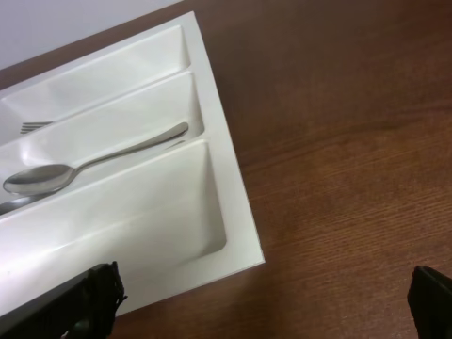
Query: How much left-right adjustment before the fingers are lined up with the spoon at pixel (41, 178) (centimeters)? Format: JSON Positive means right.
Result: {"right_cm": -22.5}
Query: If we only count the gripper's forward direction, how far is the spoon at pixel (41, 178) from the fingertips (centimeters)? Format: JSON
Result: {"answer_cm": 20.4}
